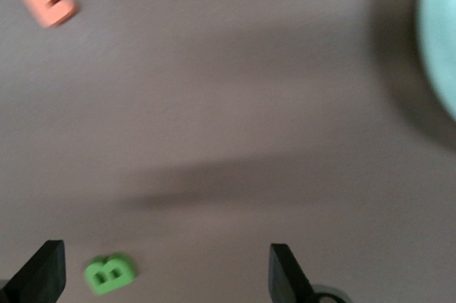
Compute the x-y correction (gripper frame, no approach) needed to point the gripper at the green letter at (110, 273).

4.5 cm left, 4.7 cm down

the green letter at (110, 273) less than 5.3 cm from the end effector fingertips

no

